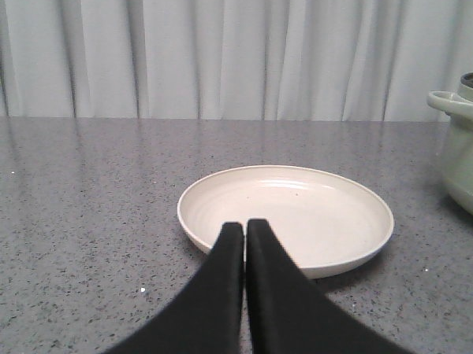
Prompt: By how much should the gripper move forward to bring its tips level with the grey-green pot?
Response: 234 mm

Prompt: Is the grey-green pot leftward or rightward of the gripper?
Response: right

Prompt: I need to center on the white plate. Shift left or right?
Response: right

